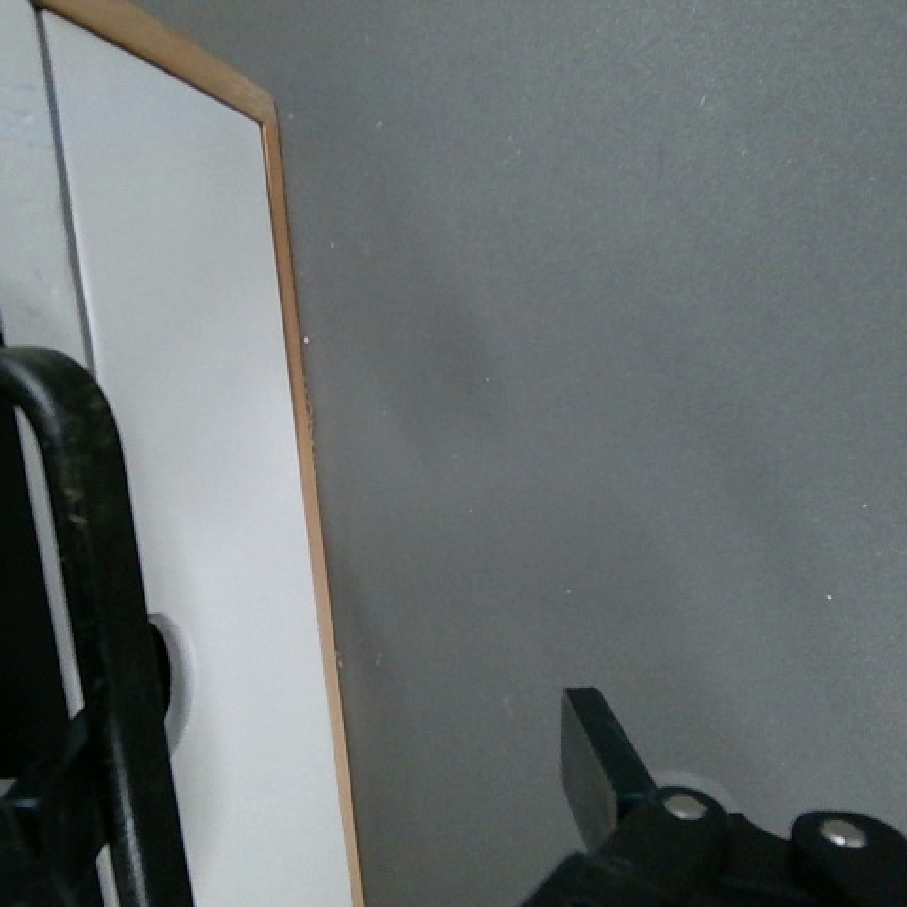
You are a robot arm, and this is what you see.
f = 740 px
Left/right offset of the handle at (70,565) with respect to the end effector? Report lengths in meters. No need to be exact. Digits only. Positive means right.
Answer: -0.04
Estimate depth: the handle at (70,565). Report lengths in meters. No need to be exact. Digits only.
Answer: 0.12
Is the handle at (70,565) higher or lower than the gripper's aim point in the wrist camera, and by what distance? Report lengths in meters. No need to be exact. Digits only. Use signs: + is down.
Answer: -0.05
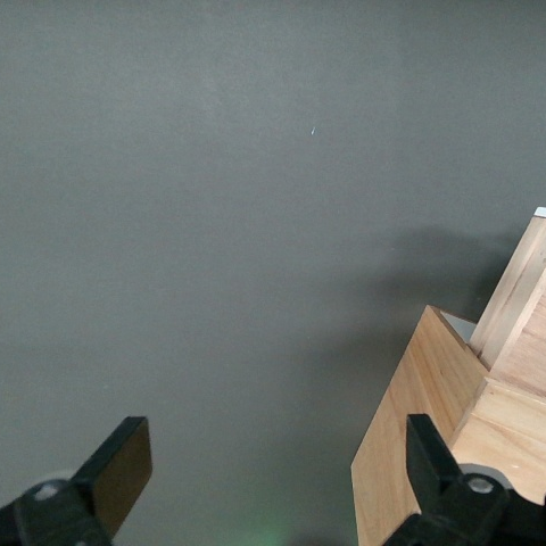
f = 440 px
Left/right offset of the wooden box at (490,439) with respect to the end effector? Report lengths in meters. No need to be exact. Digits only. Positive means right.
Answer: 0.16
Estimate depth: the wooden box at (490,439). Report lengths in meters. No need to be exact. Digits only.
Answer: 0.36
